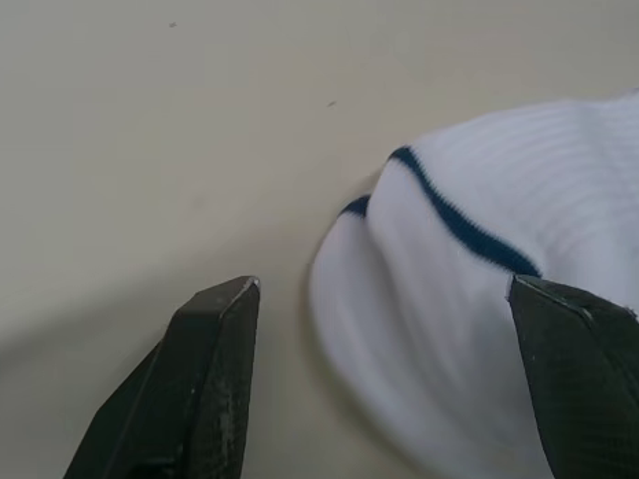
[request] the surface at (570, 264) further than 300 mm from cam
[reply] No.
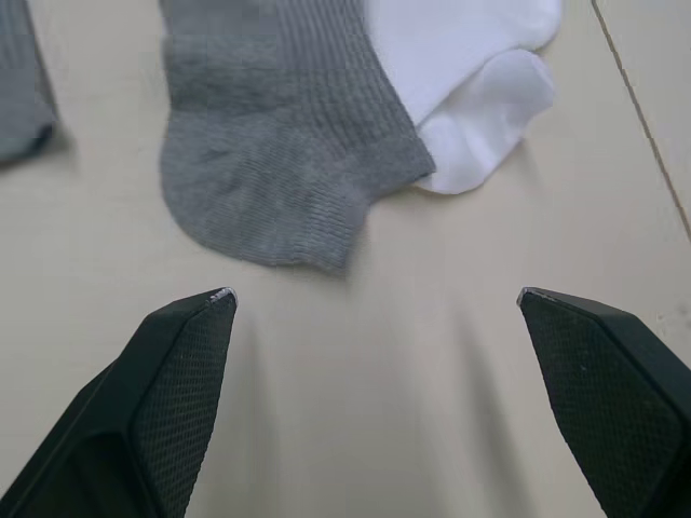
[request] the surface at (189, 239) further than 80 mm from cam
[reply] Yes.
